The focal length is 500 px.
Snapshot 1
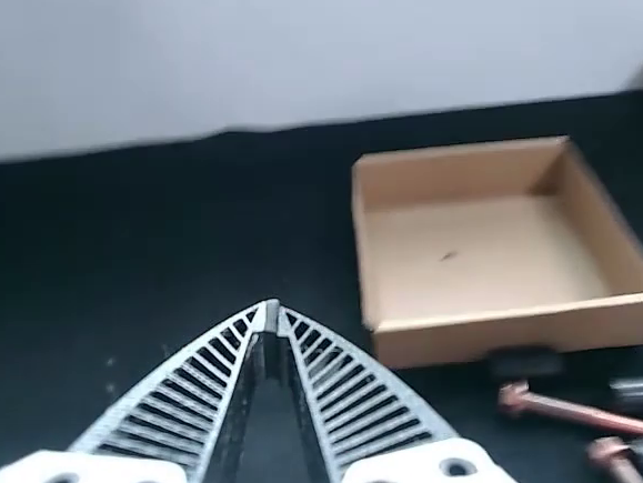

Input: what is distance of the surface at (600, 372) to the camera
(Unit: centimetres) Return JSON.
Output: {"estimate_cm": 27.9}
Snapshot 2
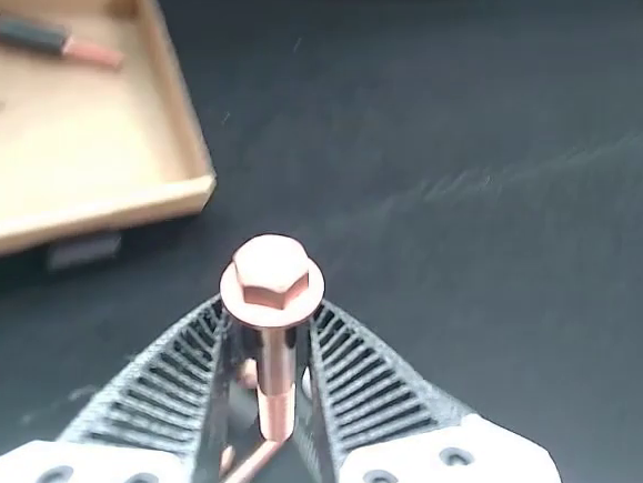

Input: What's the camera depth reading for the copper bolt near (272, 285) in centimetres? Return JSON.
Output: {"estimate_cm": 10.6}
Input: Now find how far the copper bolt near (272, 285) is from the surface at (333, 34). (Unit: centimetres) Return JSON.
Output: {"estimate_cm": 32.5}
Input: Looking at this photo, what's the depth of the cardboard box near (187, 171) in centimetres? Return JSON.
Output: {"estimate_cm": 29.7}
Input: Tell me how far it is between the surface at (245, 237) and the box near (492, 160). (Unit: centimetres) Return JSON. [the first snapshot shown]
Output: {"estimate_cm": 18.6}
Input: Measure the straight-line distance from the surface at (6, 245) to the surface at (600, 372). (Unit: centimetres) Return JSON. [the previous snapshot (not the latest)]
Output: {"estimate_cm": 40.4}
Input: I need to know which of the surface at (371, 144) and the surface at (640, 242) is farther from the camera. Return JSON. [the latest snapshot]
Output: {"estimate": "surface at (640, 242)"}
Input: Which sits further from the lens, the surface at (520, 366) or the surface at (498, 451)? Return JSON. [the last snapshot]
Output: {"estimate": "surface at (520, 366)"}
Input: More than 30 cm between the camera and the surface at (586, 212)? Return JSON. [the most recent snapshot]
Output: {"estimate": true}
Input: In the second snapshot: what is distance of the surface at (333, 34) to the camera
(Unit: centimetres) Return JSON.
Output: {"estimate_cm": 38.4}
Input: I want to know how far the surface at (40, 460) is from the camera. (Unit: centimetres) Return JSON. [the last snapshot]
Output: {"estimate_cm": 7.4}
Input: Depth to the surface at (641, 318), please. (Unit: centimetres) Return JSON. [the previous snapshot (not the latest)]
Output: {"estimate_cm": 27.0}
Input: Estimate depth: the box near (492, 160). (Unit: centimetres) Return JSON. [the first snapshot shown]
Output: {"estimate_cm": 36.1}
